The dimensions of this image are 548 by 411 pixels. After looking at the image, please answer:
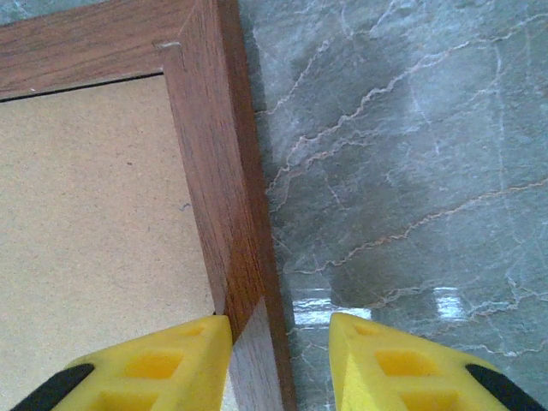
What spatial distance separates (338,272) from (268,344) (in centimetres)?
3.0

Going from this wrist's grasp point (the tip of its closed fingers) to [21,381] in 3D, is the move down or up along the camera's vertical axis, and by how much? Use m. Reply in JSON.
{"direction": "down", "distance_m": 0.037}

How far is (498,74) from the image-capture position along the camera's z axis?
0.075 m

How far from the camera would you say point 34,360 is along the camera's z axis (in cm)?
13.3

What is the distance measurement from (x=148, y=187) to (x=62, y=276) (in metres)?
0.052

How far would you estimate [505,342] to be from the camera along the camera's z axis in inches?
3.76

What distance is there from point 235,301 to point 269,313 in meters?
0.010

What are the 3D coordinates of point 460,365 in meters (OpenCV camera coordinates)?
(0.035, 0.031, 0.063)

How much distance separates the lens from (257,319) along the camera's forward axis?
9.7 cm

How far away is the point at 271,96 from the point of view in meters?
0.086

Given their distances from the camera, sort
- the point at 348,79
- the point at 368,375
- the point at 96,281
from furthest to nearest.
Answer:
the point at 96,281, the point at 348,79, the point at 368,375

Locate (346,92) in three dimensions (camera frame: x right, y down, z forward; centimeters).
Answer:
(1.7, -2.7, 8.2)

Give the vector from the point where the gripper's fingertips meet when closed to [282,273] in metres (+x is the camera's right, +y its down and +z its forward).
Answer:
(0.001, -0.014, 0.008)

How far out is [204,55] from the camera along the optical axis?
0.076 meters

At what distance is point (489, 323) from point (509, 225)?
30mm

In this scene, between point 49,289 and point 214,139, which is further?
point 49,289

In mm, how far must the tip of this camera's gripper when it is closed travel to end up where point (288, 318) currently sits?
14

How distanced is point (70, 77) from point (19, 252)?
71mm

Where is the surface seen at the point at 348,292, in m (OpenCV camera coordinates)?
(0.021, 0.027, 0.100)

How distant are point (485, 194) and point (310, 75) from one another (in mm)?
53

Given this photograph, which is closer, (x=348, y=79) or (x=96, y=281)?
(x=348, y=79)

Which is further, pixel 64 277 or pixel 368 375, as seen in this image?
pixel 64 277

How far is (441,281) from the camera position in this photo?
0.093m

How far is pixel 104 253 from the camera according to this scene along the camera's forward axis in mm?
110

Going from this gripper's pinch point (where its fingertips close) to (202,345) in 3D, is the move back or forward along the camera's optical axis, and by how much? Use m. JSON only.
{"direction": "back", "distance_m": 0.022}

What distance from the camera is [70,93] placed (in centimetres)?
9.5

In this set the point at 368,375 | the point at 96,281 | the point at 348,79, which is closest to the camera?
the point at 368,375
